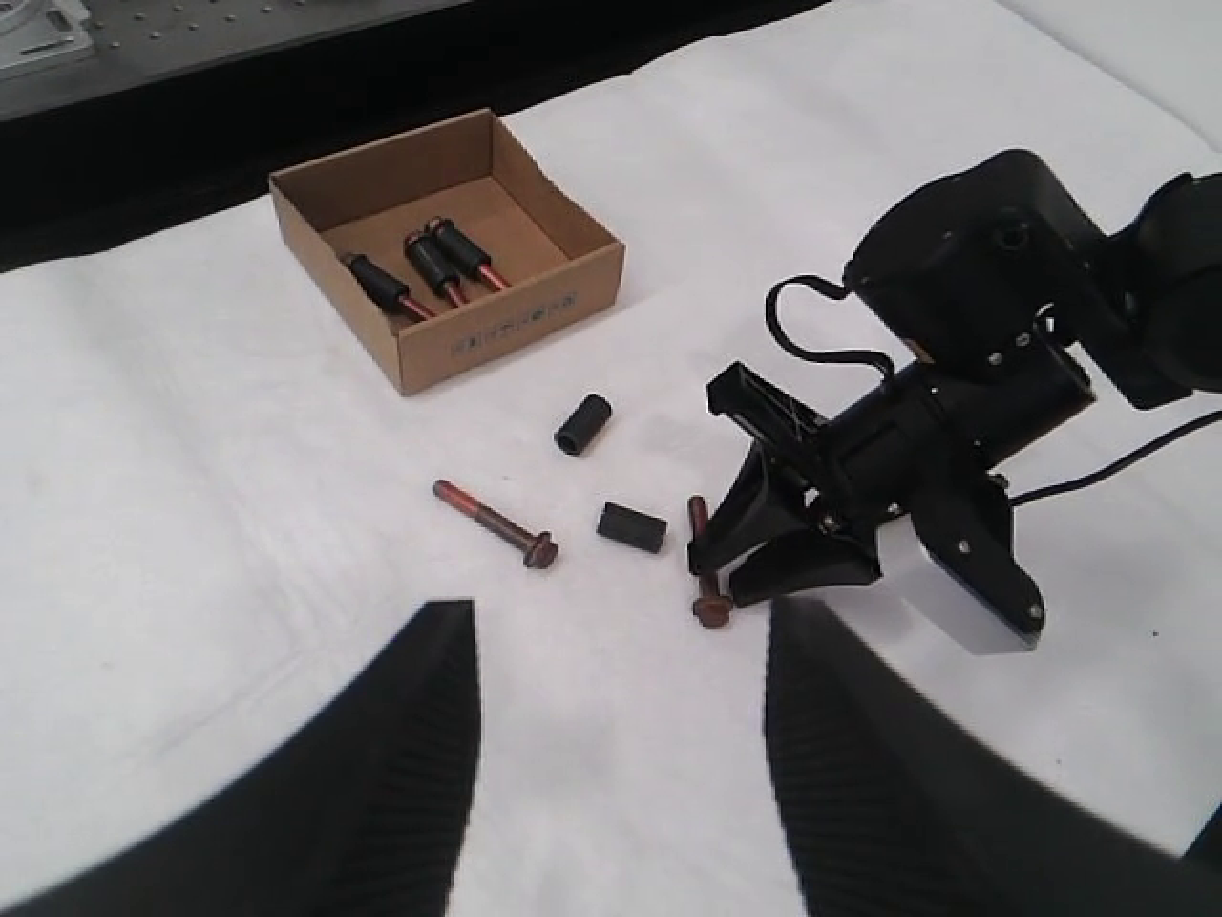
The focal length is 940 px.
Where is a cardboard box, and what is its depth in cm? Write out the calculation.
Position in the image: (508, 337)
Opposite edges: (323, 293), (560, 191)
Size in the image = sqrt((560 - 323)**2 + (293 - 191)**2) = 258 px
Physical size ~ 16.1 cm
Distance from the camera = focal length * physical size / size in the image = 940 * 16.1 / 258 = 58.7 cm
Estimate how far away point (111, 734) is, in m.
0.41
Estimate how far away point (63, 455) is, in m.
0.48
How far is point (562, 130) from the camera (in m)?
0.71
